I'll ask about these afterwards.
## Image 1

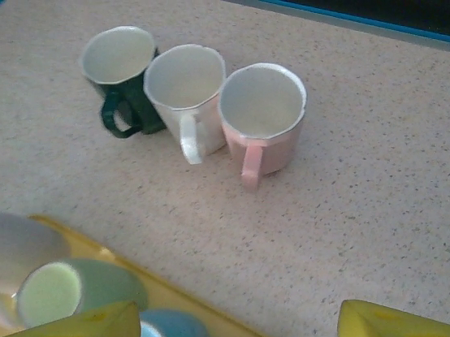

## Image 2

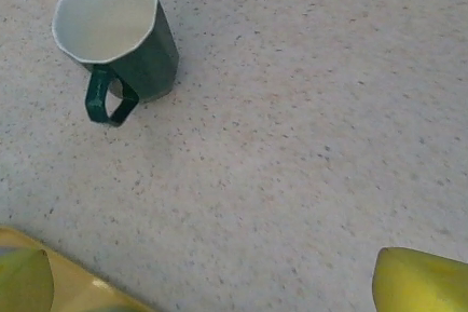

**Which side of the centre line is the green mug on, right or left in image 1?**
Left.

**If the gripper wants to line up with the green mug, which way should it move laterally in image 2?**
Left.

